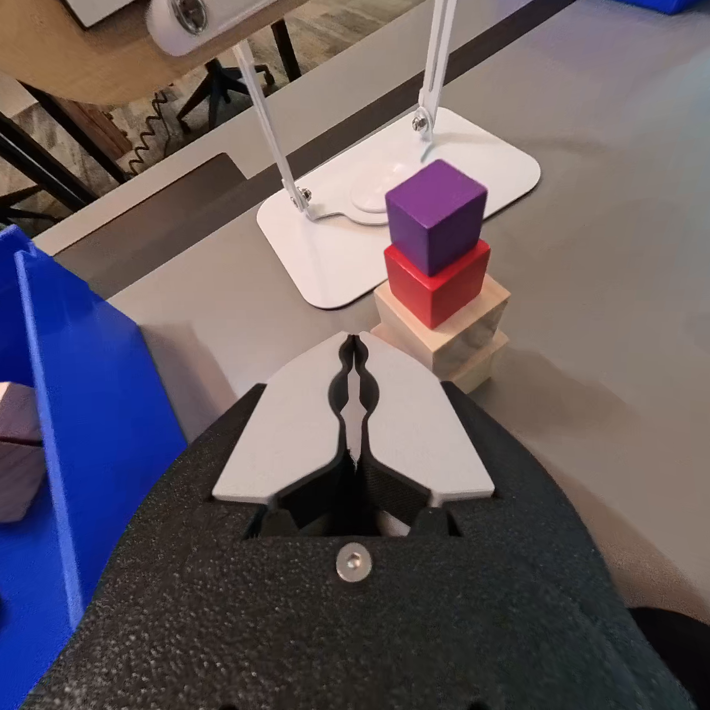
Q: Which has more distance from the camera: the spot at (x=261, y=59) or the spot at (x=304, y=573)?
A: the spot at (x=261, y=59)
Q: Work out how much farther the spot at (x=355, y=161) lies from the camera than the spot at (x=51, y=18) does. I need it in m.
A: ~0.196 m
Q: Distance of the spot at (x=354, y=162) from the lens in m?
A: ~0.303 m
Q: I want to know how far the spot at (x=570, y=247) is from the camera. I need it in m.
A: ~0.214 m
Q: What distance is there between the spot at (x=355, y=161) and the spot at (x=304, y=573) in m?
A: ~0.344 m
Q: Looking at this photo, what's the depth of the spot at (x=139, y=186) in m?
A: ~0.387 m
